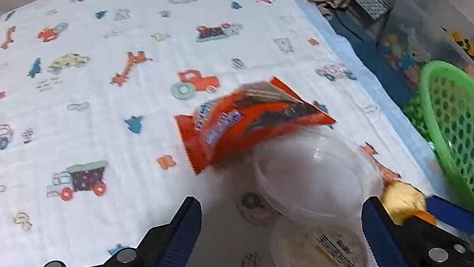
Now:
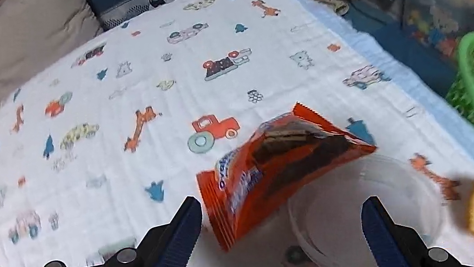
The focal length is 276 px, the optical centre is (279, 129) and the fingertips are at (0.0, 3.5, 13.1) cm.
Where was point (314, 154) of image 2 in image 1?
[286, 111]
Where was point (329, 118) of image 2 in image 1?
[299, 94]
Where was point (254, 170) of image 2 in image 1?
[234, 112]
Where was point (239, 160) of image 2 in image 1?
[221, 104]
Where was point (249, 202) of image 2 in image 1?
[225, 137]
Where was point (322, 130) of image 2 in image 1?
[294, 98]
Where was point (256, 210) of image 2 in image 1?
[229, 145]
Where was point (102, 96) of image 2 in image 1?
[97, 34]
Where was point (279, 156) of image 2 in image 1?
[258, 105]
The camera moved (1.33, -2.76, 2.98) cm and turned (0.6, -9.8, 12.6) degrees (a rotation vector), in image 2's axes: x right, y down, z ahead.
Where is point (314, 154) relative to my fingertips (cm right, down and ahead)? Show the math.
Same point in image 1: (286, 111)
Lens distortion: small
Without the rotation = (286, 111) rotated by (-0.6, 9.8, -12.6) degrees = (330, 107)
Disparity in y = 107 - 154 = -47 px
Pixels from centre = 107 - 129 = -22 px
Depth = (focal length × move down - pixels from centre × move ahead) / disparity = (276 × (-2.76) - (-22) × 2.98) / (-47) = (-761.76 - (-65.56)) / (-47) = -696.2 / (-47) = 14.8 cm
Right of the camera = (x - centre x) × depth / focal length = (314 - 279) × 14.8 / 276 = 1.9 cm
Down from the camera = (y - centre y) × depth / focal length = (154 - 129) × 14.8 / 276 = 1.3 cm
Offset = (right, down, depth) - fingertips = (1.9, 1.3, 14.8) - (0.0, 3.5, 13.1) = (1.9, -2.2, 1.7) cm
If I closed now, would that point be between the fingertips? no
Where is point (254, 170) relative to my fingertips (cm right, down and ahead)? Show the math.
Same point in image 1: (234, 112)
Lens distortion: small
Without the rotation = (234, 112) rotated by (-0.6, 9.8, -12.6) degrees = (279, 120)
Disparity in y = 120 - 170 = -50 px
Pixels from centre = 120 - 129 = -9 px
Depth = (focal length × move down - pixels from centre × move ahead) / disparity = (276 × (-2.76) - (-9) × 2.98) / (-50) = (-761.76 - (-26.82)) / (-50) = -734.94 / (-50) = 14.7 cm
Right of the camera = (x - centre x) × depth / focal length = (254 - 279) × 14.7 / 276 = -1.3 cm
Down from the camera = (y - centre y) × depth / focal length = (170 - 129) × 14.7 / 276 = 2.2 cm
Offset = (right, down, depth) - fingertips = (-1.3, 2.2, 14.7) - (0.0, 3.5, 13.1) = (-1.3, -1.3, 1.6) cm
If I closed now, would that point be between the fingertips? no
